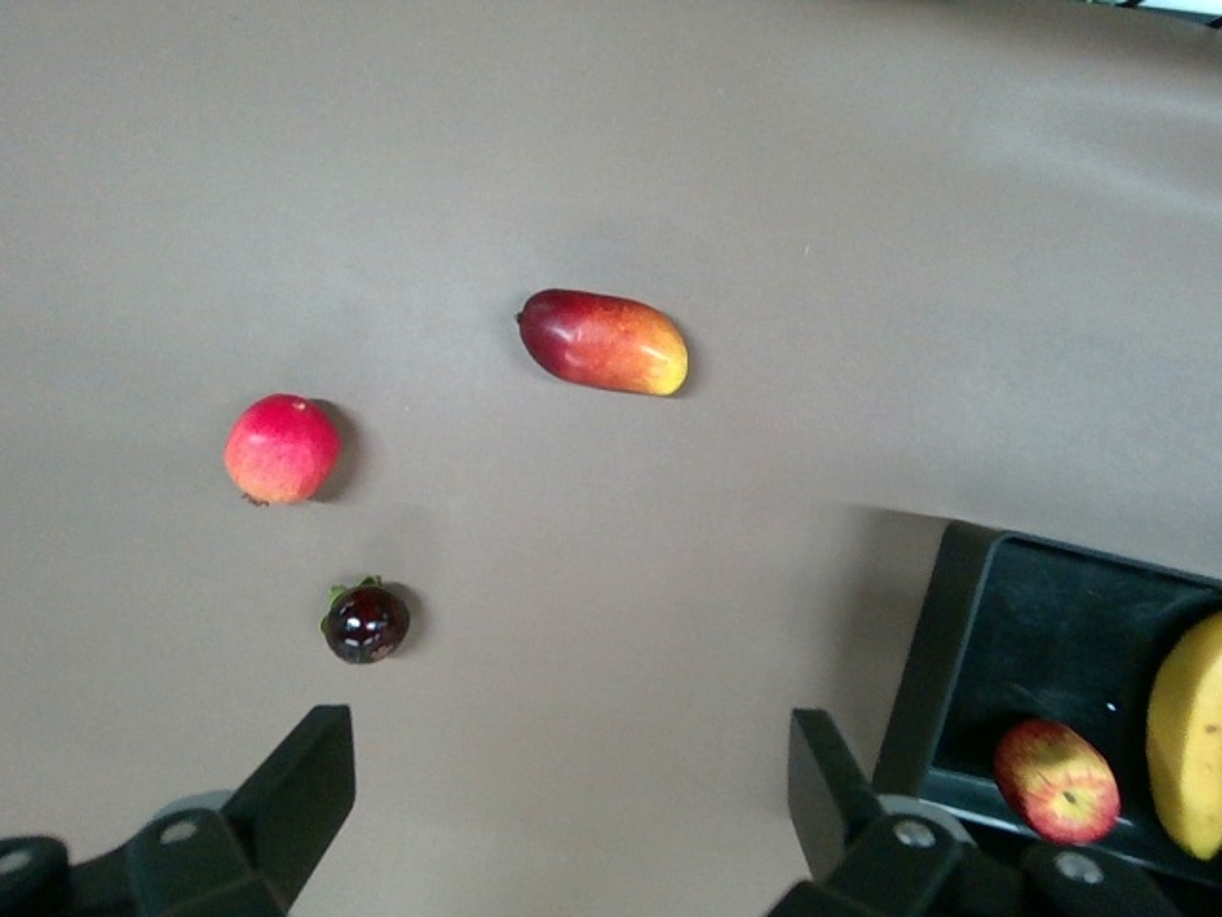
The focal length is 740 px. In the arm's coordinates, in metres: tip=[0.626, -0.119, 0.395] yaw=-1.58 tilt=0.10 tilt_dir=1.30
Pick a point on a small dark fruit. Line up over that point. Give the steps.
Small dark fruit: at (367, 621)
Where the gripper would land: (654, 514)
Gap right in the image ≈ -0.210 m
Gap up in the image ≈ -0.074 m
Image right, in the arm's axes = (cos(yaw), sin(yaw)) = (cos(-1.58), sin(-1.58)) = (-0.009, -1.000)
Image up, in the arm's axes = (-sin(yaw), cos(yaw)) = (1.000, -0.009)
Move = gap right × image right + gap up × image up = -0.210 × (-0.009, -1.000) + (-0.074) × (1.000, -0.009) = (-0.072, 0.211) m
Target = tip + move = (0.626, -0.119) + (-0.072, 0.211) = (0.554, 0.092) m
Distance to move = √((-0.072)² + 0.211²) = 0.223 m
Lined up before the move (within 0.02 m)? 0.223 ≥ 0.02, so no
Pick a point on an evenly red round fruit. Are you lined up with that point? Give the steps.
Evenly red round fruit: at (281, 449)
Where the gripper would land: (654, 514)
Gap right in the image ≈ -0.259 m
Gap up in the image ≈ 0.055 m
Image right, in the arm's axes = (cos(yaw), sin(yaw)) = (cos(-1.58), sin(-1.58)) = (-0.009, -1.000)
Image up, in the arm's axes = (-sin(yaw), cos(yaw)) = (1.000, -0.009)
Move = gap right × image right + gap up × image up = -0.259 × (-0.009, -1.000) + 0.055 × (1.000, -0.009) = (0.057, 0.259) m
Target = tip + move = (0.626, -0.119) + (0.057, 0.259) = (0.683, 0.140) m
Distance to move = √(0.057² + 0.259²) = 0.265 m
Lined up (within 0.02 m)? 0.265 ≥ 0.02, so no
